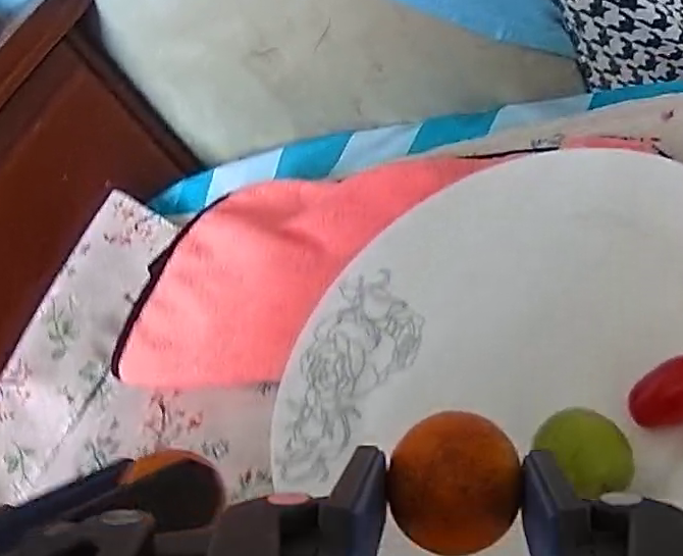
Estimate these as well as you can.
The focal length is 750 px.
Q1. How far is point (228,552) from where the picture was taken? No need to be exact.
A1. Around 3in.

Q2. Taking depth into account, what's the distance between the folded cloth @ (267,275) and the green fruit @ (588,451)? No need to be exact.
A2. Around 8in.

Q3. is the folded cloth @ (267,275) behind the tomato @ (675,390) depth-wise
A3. Yep.

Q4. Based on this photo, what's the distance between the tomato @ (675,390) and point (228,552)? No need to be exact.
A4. Around 7in.

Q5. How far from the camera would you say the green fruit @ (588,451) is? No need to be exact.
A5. Around 8in.

